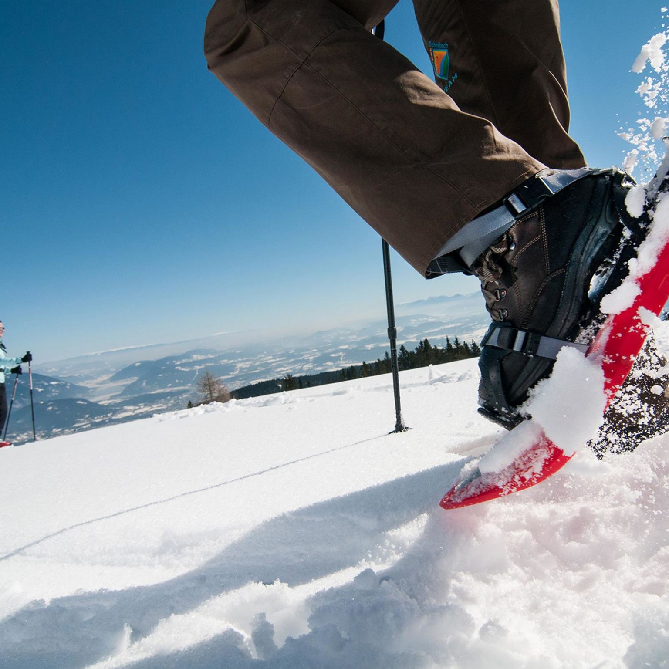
Q1. How long do you think the black hiking boot at column 549, row 284 is? Tell me briefly.
A1. around 27.4 centimetres

Q2. What's the camera depth reading for the black hiking boot at column 549, row 284? Tell me briefly.
A2. Maybe 51.7 centimetres.

